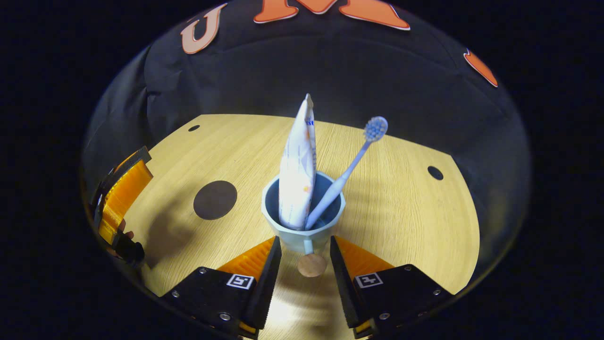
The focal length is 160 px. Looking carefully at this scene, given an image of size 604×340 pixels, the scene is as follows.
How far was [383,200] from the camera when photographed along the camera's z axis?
0.23 metres

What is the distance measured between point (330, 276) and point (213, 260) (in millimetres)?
156

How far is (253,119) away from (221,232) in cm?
43.3

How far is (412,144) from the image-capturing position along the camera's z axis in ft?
1.14

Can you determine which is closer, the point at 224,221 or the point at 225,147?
the point at 224,221

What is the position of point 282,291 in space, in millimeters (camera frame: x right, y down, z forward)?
(-20, 143, 143)

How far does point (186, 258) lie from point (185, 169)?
9.77 inches

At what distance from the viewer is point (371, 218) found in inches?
8.20

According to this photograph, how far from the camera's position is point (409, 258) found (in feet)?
0.50

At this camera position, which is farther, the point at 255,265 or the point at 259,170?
the point at 259,170

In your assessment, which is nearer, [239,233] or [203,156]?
[239,233]

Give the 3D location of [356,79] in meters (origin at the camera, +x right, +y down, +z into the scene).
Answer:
(0.144, -0.303, 0.290)

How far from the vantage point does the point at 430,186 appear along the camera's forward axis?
241 mm

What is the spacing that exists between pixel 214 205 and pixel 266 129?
0.28m

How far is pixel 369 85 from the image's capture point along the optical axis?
28.9 cm

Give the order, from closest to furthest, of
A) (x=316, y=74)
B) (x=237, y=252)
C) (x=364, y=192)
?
1. (x=237, y=252)
2. (x=364, y=192)
3. (x=316, y=74)

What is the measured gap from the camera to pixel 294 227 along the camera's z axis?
134 millimetres

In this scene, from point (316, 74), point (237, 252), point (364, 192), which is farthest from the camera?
point (316, 74)

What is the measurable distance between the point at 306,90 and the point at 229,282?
48.2 centimetres

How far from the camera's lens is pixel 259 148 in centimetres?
34.0

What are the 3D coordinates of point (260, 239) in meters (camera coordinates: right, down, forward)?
(-0.052, 0.083, 0.194)

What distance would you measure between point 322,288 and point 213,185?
0.876 feet

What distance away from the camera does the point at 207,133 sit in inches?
16.84
